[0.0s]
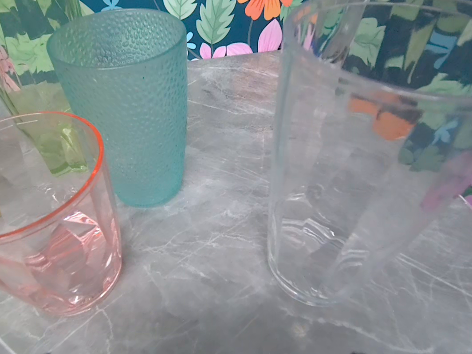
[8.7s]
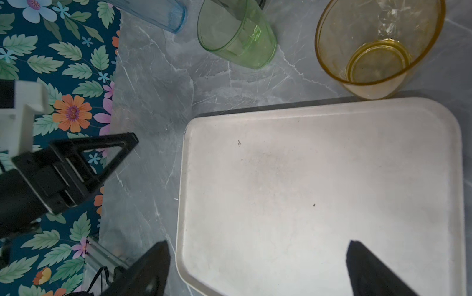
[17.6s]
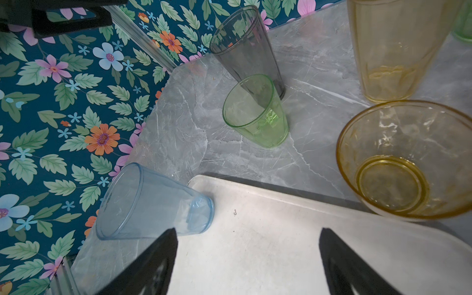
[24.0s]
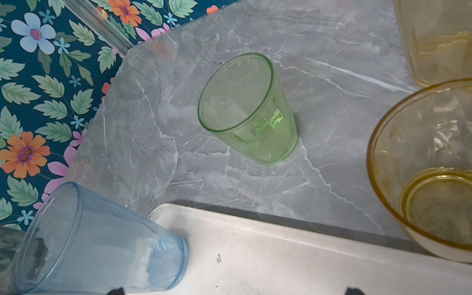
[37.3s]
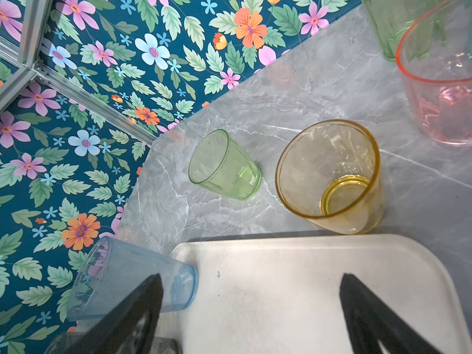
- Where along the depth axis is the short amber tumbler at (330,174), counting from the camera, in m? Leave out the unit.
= 0.221
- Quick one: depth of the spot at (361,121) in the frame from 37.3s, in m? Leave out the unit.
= 0.244
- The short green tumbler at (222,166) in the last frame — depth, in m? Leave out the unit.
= 0.257
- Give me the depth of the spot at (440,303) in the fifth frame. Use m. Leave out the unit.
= 0.140
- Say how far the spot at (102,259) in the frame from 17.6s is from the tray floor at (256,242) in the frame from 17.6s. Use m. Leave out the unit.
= 0.440
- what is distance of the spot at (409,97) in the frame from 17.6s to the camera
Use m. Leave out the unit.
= 0.209
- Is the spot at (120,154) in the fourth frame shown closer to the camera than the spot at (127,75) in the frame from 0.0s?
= No
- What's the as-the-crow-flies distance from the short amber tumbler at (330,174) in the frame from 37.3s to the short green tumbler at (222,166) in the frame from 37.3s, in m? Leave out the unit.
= 0.130
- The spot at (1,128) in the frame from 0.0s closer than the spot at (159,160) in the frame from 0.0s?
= Yes
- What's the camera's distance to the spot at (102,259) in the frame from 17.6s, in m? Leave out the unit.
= 0.413
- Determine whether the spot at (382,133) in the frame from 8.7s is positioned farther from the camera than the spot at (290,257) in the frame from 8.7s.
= No
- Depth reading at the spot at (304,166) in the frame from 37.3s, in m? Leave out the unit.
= 0.201
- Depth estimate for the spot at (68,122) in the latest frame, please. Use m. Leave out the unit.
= 0.700
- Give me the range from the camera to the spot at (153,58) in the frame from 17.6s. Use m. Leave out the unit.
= 0.710
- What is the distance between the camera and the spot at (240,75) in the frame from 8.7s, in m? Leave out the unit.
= 0.329
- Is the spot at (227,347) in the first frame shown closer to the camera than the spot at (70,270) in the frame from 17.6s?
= Yes
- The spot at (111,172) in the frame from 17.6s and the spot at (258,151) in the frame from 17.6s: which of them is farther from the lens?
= spot at (111,172) in the frame from 17.6s
